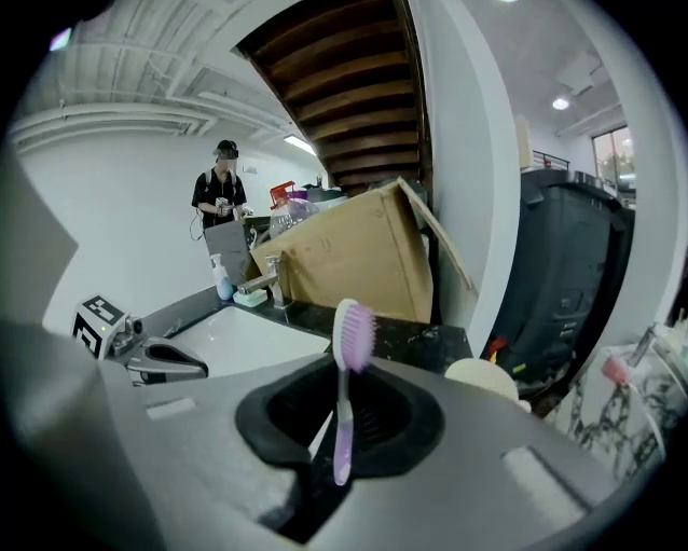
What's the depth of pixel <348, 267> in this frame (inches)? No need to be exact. roughly 15 inches
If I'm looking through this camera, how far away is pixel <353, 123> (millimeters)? roughly 1296 millimeters
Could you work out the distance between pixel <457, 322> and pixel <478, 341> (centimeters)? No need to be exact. roughly 16 centimeters
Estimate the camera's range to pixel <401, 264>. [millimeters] roughly 312 millimeters
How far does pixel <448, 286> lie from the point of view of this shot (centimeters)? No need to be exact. roughly 96 centimeters
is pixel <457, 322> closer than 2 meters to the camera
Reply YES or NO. YES
